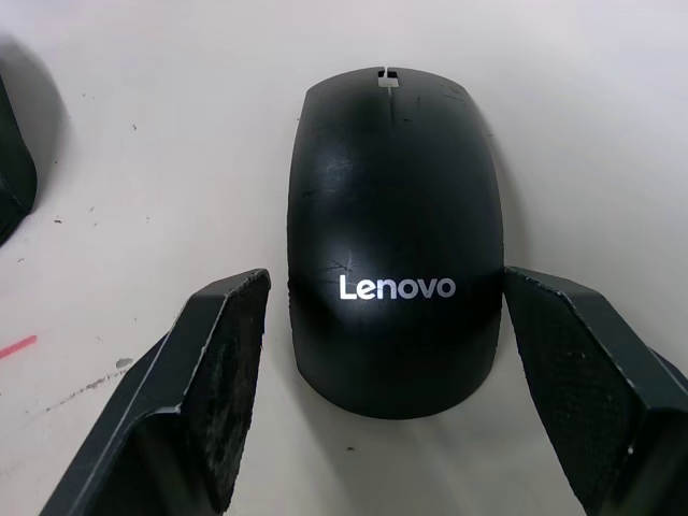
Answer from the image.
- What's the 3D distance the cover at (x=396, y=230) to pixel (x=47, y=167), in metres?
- It's about 0.127 m.
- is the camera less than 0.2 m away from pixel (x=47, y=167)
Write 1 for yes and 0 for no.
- 1
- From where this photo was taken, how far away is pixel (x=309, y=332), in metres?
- I'd say 0.098 m.
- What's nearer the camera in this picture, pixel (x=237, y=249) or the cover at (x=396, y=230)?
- Looks like the cover at (x=396, y=230).
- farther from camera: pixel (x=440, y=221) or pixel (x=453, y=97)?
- Pixel (x=453, y=97), by depth.
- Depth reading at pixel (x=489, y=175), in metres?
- It's about 0.116 m away.
